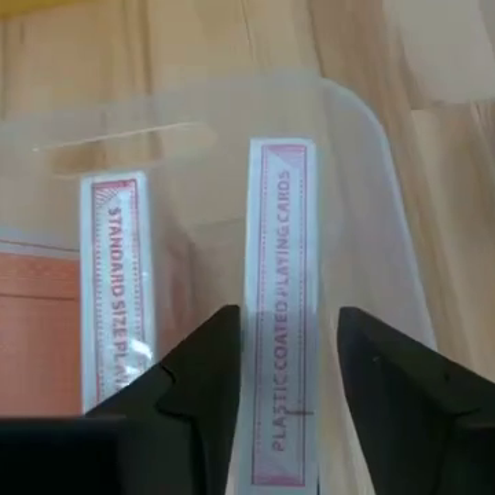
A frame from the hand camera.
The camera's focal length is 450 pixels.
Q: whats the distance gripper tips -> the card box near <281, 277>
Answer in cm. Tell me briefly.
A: roughly 1.3 cm
